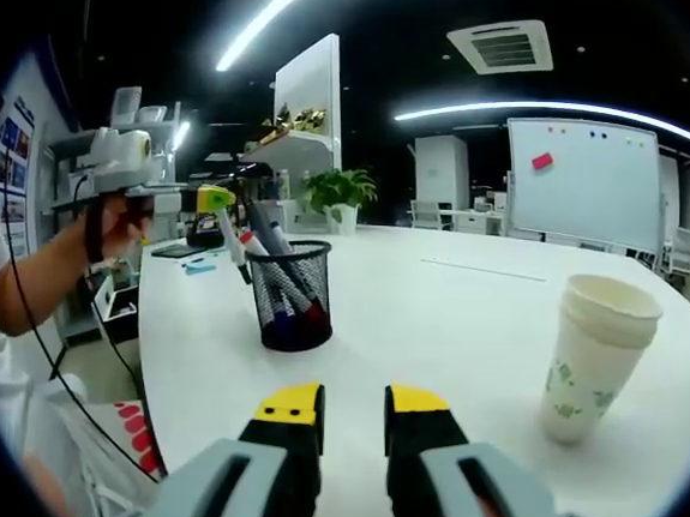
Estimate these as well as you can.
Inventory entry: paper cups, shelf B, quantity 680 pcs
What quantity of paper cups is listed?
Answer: The listed quantity is 680 pcs.
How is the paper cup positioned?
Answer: Standing upright
The white table at (x=463, y=311) and the spot at (x=261, y=384): which of them is farther from the lens?
Answer: white table at (x=463, y=311)
Determine the additional camera distance of the spot at (x=402, y=127) over the spot at (x=183, y=408). Give it in cm. Leave out the unit.
Answer: 527.4
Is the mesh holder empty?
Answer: No, it has several pens or markers in it.
How far off is the spot at (x=156, y=300) from whoever took this picture in cm? Leave out the unit.
Answer: 37.2
Where along the depth axis is the spot at (x=473, y=194), counting from the camera in cm? Leave out the unit.
Answer: 561.5
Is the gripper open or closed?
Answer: The gripper is open.
